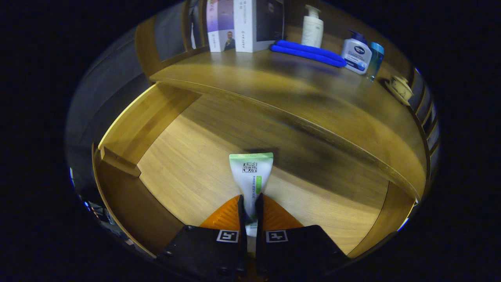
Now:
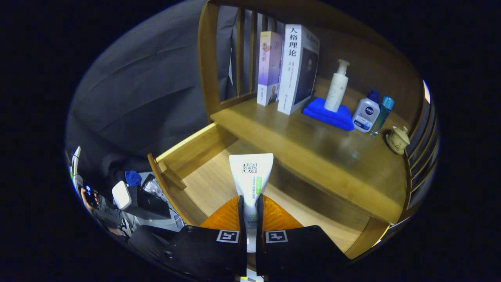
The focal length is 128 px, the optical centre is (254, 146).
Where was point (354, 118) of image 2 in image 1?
[343, 56]
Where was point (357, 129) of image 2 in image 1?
[350, 69]
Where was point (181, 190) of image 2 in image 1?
[136, 179]
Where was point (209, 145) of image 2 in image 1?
[155, 112]
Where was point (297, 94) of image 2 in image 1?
[259, 32]
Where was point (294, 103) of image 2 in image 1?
[256, 40]
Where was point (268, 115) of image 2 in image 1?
[222, 57]
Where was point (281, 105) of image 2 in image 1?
[239, 44]
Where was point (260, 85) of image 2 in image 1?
[210, 33]
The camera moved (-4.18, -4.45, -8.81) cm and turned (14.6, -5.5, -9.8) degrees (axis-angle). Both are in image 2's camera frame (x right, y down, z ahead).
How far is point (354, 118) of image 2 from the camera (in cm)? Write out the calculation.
Same point in image 1: (343, 56)
Lens distortion: too large to triangulate
Depth: about 24.9 cm
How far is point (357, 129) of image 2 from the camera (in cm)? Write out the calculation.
Same point in image 1: (350, 69)
Lens distortion: too large to triangulate
Depth: about 25.5 cm
